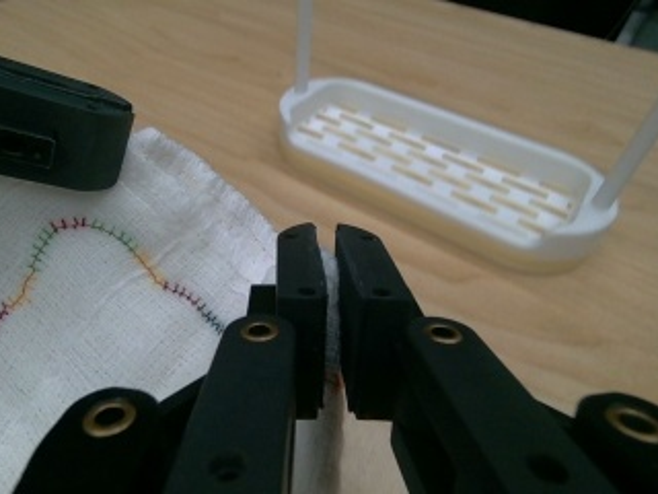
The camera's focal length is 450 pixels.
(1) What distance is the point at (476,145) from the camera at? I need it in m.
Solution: 0.241 meters
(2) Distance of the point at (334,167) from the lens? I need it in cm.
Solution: 22.4 centimeters
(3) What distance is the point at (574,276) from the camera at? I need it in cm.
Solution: 20.3 centimeters
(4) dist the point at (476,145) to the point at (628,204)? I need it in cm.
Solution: 8.3 centimeters
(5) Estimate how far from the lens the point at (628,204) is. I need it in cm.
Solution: 24.3 centimeters
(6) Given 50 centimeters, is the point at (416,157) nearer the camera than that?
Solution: Yes
